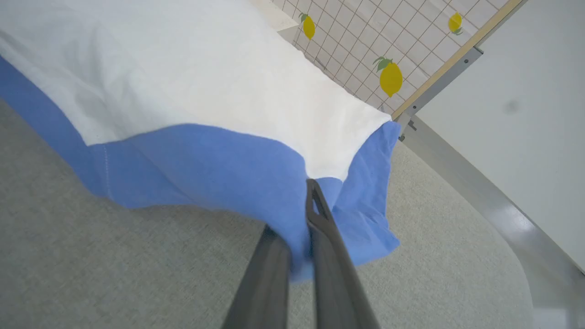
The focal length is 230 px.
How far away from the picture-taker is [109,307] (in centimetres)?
12.3

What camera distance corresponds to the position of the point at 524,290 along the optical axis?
0.870ft

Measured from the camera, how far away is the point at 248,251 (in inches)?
6.33

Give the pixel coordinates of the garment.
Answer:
[206, 169]

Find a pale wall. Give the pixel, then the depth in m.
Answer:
[539,114], 0.658 m

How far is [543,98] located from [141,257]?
1014mm

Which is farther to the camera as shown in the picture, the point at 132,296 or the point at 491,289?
the point at 491,289

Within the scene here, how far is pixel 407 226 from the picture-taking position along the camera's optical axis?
0.755 ft

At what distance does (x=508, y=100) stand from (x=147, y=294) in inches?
39.27

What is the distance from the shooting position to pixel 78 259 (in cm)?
12.8

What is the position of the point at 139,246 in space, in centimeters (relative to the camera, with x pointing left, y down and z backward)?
(9.6, 5.2, -14.1)

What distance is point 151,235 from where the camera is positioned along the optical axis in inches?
5.75

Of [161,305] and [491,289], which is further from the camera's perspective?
[491,289]

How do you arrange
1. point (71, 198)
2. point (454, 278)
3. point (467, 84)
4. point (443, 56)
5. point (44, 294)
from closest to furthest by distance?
point (44, 294)
point (71, 198)
point (454, 278)
point (443, 56)
point (467, 84)

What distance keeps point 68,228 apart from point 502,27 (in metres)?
0.974

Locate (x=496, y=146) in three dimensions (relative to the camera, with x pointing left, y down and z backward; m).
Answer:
(-0.734, -0.062, -0.782)

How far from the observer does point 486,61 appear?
67.0 centimetres

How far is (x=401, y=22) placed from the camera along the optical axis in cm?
61.0

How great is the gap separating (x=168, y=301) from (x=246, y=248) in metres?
0.055
